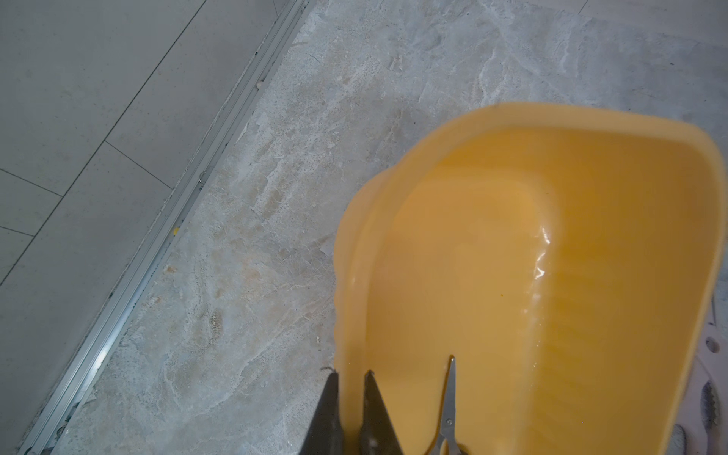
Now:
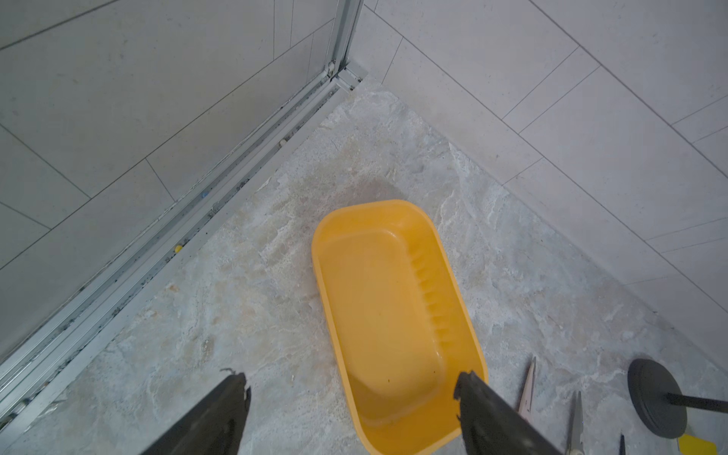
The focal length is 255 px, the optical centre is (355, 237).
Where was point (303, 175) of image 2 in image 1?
[284, 107]
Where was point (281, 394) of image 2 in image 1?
[308, 361]
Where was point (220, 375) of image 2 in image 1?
[234, 350]
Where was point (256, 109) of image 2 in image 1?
[221, 59]
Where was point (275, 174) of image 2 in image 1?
[252, 118]
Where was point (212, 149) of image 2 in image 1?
[187, 120]
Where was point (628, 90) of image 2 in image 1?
out of view
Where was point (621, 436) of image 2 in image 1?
out of view
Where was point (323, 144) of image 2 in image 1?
[300, 63]
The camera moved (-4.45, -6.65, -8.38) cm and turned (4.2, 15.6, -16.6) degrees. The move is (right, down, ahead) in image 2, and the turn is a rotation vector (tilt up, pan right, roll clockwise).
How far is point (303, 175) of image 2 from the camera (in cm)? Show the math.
In image 1: (284, 107)
Lens distortion: small, but non-square pixels can throw off triangulation
Estimated depth ≈ 36.1 cm
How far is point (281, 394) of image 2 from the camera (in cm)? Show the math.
In image 1: (308, 361)
Lens distortion: small, but non-square pixels can throw off triangulation
Estimated depth ≈ 27.0 cm
